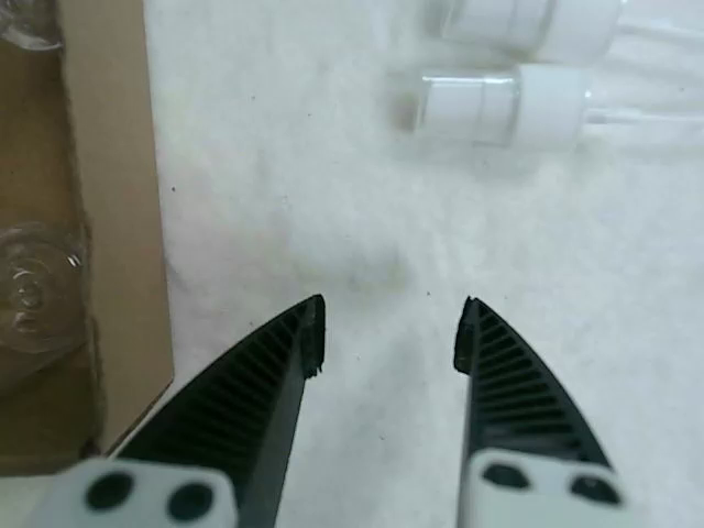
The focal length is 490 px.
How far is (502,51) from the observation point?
0.448ft

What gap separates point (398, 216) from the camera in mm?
144

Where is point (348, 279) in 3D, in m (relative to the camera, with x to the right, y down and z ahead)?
(-0.005, 0.005, 0.145)

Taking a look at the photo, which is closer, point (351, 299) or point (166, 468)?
point (166, 468)

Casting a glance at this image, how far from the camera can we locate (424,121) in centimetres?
12.7

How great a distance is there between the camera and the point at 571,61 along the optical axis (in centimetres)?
12.9

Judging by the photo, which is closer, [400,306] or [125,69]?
[125,69]

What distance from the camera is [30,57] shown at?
0.132m

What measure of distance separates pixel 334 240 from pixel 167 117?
0.188 ft

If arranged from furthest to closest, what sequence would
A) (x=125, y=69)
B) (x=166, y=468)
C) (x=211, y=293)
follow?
1. (x=211, y=293)
2. (x=125, y=69)
3. (x=166, y=468)

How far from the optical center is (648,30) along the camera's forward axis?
13.8 cm

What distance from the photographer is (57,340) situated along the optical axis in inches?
5.51

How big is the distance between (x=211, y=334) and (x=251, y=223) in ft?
0.114

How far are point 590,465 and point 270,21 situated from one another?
0.130 meters

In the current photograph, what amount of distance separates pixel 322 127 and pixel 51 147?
7.4 cm

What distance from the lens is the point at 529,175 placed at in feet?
0.470

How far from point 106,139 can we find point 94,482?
2.62 inches

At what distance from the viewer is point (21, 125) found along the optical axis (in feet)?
0.440

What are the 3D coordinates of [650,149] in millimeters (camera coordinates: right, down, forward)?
(82, -33, 143)

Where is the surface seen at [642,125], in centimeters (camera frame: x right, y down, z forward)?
(7.9, -3.9, 14.2)

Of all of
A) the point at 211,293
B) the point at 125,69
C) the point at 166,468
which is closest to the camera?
the point at 166,468

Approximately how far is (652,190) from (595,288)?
0.107 ft

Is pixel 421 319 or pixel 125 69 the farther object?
pixel 421 319
